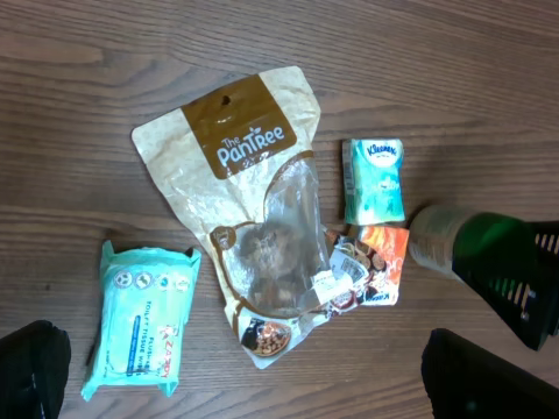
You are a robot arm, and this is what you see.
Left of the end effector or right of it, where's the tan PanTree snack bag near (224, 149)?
Left.

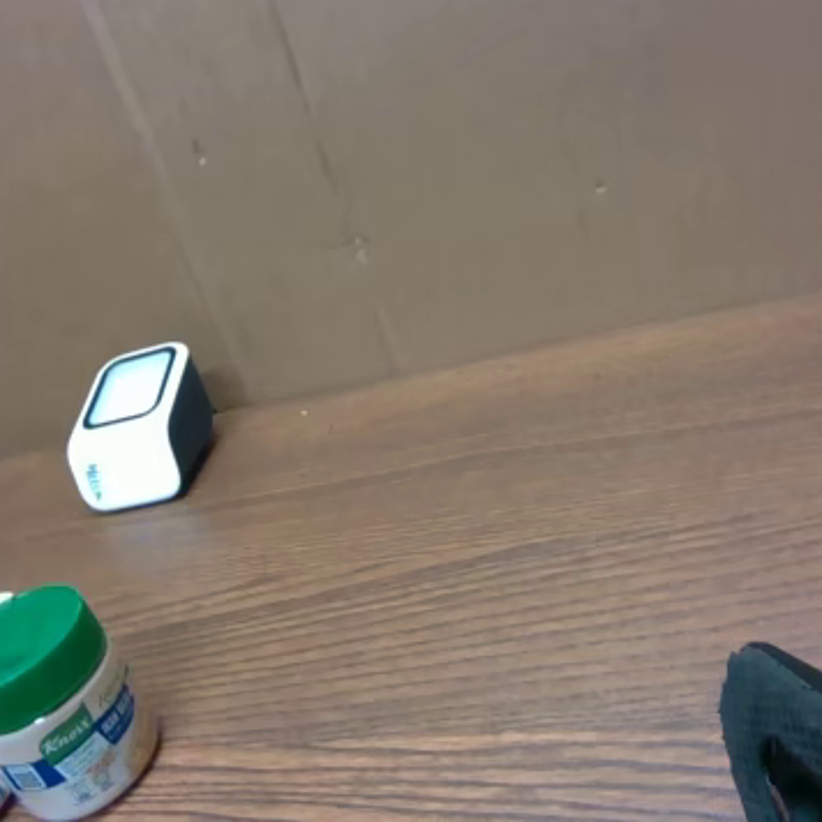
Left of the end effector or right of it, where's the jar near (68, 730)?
Left.

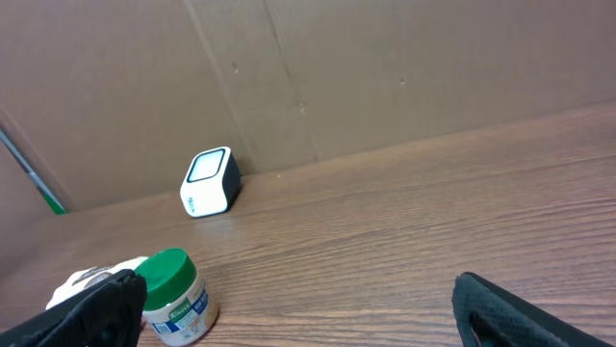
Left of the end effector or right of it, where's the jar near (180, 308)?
Left.

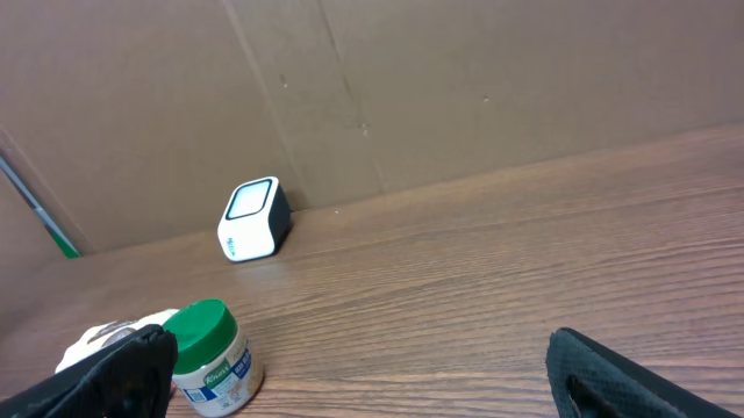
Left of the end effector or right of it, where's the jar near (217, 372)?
Left.

